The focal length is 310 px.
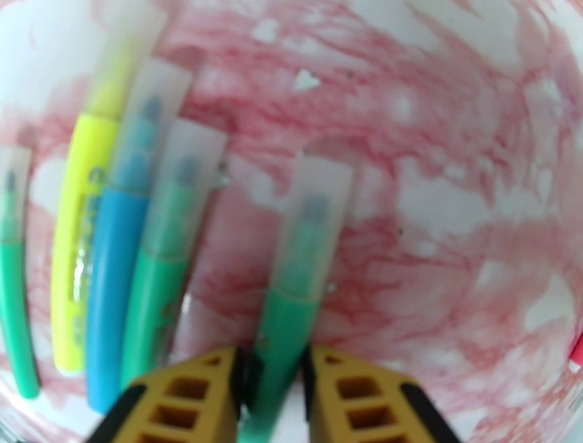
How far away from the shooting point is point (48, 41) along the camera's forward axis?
75mm

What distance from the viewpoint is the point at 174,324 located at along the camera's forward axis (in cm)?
9.1

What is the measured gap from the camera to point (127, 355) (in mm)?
79

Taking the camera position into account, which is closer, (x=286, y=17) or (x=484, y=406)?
(x=286, y=17)

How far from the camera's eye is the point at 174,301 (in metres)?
0.080

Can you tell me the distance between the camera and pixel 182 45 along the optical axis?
0.253 feet

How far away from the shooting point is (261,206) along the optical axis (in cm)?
8.5

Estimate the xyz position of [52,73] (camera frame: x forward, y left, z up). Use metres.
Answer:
(0.077, 0.081, 0.050)

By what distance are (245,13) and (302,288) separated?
80 mm

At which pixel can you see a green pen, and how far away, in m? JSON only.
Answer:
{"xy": [291, 313], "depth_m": 0.079}

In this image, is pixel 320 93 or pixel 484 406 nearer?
pixel 320 93

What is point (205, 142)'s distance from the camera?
7.5 cm

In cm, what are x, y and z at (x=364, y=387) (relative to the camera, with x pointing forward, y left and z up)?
(6.9, -2.4, -4.8)

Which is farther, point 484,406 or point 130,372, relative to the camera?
point 484,406

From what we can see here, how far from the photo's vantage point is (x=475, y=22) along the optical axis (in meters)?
0.074

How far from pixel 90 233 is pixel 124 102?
38 mm

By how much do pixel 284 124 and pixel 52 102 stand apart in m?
0.083

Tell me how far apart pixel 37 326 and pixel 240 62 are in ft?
0.442
